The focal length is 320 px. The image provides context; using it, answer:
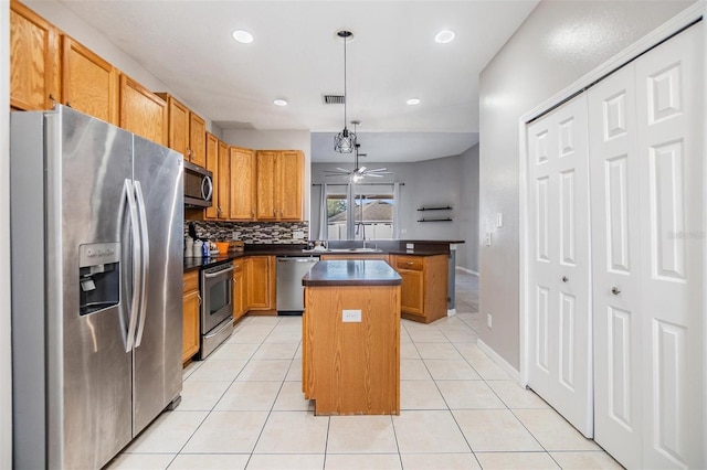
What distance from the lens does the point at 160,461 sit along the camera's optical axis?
1654 mm

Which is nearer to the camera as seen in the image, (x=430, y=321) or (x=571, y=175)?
(x=571, y=175)

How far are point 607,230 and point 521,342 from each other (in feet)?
3.69

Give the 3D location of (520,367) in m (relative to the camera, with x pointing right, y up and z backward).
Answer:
(1.27, -1.01, -2.43)

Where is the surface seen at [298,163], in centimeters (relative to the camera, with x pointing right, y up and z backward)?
(-81, 105, -474)

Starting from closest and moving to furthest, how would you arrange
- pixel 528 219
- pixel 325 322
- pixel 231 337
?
pixel 325 322 < pixel 528 219 < pixel 231 337

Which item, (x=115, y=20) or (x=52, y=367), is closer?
(x=52, y=367)

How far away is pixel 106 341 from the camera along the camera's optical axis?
61.2 inches

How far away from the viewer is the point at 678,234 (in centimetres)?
132

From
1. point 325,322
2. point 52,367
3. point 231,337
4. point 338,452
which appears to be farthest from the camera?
point 231,337

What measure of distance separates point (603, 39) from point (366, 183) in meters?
7.41

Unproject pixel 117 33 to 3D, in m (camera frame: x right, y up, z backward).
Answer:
(-1.89, 1.61, -2.56)

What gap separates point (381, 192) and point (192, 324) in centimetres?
699

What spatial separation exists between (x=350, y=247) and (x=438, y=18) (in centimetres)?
341

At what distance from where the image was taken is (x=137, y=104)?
101 inches

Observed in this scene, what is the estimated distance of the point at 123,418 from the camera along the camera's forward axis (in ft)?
5.45

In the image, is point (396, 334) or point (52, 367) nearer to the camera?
point (52, 367)

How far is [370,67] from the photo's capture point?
312cm

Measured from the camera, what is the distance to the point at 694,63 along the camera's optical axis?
4.11 feet

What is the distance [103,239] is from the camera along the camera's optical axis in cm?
153

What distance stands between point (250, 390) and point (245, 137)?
3868mm

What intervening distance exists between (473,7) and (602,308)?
212 cm

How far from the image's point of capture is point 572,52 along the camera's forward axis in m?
1.90
